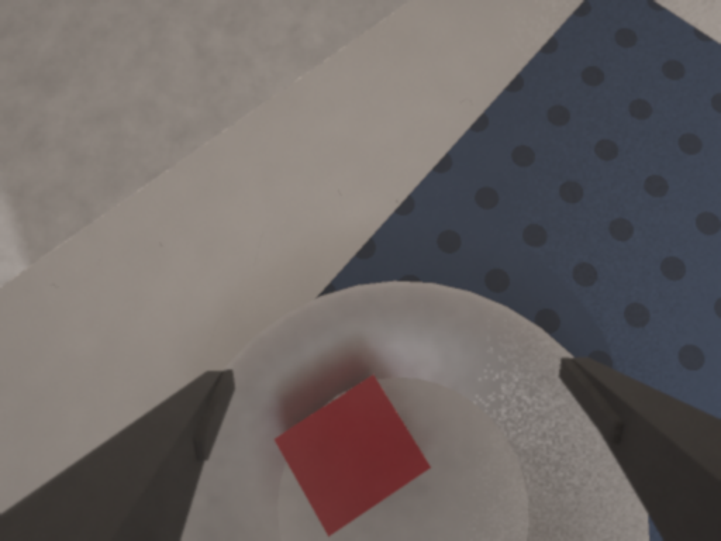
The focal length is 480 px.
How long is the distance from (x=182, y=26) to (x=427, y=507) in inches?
49.54

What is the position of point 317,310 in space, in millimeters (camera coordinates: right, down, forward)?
(-18, 17, 201)

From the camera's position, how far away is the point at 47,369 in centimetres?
21.9

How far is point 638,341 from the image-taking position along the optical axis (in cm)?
21.4

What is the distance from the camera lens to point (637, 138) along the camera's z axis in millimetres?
234

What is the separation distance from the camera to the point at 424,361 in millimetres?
208

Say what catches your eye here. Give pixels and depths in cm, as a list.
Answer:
- plate (451,403): 20.7 cm
- block (351,454): 18.2 cm

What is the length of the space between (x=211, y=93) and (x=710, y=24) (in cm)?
105.1

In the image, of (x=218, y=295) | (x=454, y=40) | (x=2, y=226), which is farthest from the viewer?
(x=2, y=226)

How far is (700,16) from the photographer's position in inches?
9.72

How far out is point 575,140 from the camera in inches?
9.23

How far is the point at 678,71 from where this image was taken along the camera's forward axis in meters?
0.240

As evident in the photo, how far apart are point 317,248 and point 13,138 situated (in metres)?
1.207

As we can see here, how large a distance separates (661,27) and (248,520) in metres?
0.305

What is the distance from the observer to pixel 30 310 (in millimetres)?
225

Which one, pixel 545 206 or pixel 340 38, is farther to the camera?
pixel 340 38

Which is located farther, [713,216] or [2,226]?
[2,226]

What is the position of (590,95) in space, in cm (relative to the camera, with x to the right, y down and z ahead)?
(11.4, -8.7, 23.9)
